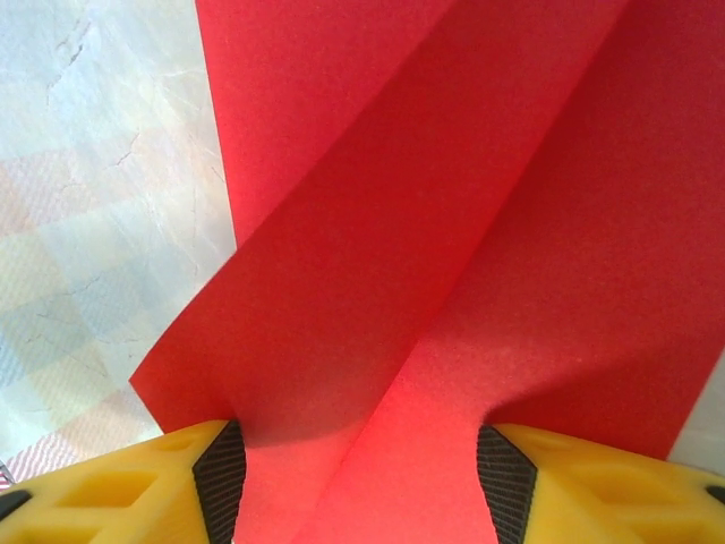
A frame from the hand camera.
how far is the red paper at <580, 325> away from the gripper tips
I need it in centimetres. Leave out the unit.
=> 4.9
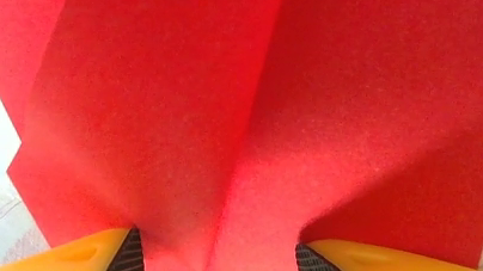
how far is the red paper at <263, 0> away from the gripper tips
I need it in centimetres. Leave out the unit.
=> 5.6
